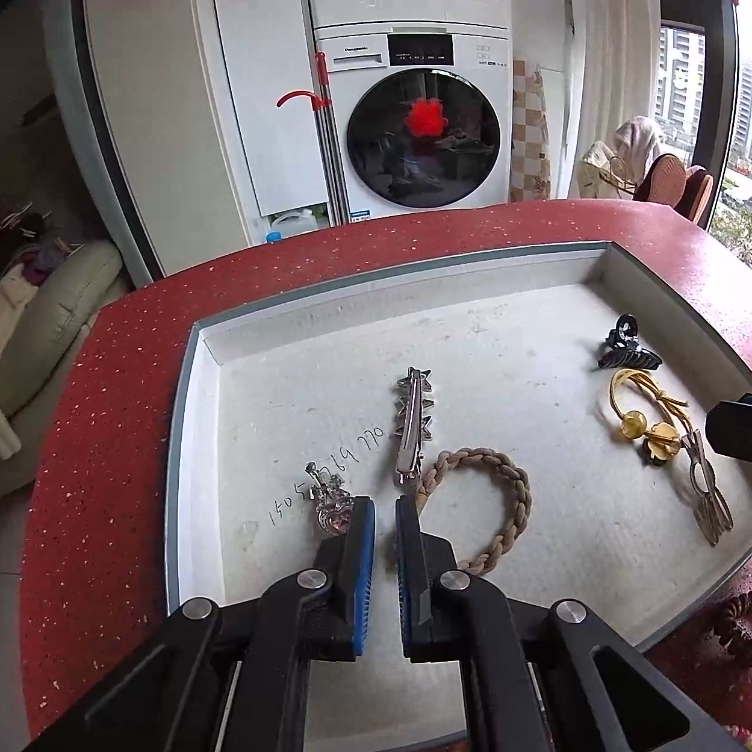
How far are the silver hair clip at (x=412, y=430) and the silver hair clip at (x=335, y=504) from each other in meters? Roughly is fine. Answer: 0.05 metres
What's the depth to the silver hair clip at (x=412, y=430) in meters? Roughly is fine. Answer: 0.16 metres
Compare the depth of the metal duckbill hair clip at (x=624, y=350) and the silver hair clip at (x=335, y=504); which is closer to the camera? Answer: the silver hair clip
